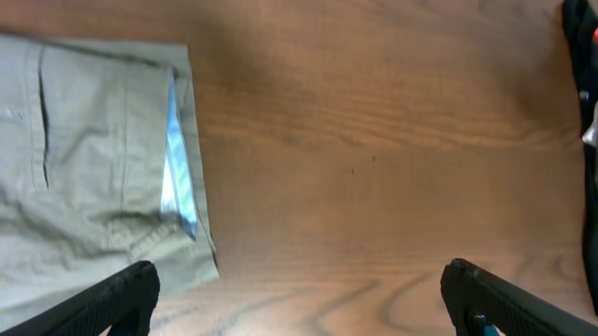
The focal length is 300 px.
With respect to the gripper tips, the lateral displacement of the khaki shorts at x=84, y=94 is 20.3 cm to the left.
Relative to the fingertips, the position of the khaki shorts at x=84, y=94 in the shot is higher.
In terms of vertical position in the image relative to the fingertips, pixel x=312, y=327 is further down.
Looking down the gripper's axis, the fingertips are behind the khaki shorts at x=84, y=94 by 21.3 cm.
